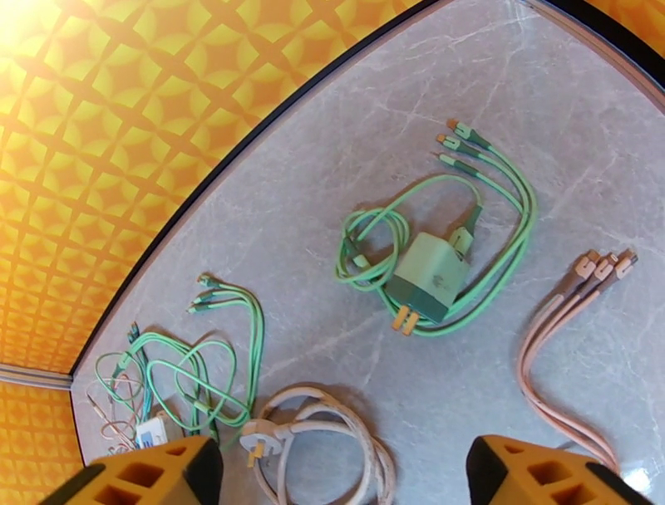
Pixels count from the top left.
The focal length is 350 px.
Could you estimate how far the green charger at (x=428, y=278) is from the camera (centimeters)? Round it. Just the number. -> 20
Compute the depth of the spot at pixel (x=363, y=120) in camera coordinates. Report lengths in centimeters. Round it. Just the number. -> 30
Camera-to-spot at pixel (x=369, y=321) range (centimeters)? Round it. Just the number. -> 26
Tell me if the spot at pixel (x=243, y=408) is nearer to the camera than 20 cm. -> no
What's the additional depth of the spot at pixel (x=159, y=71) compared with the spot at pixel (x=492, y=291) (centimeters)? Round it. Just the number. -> 6
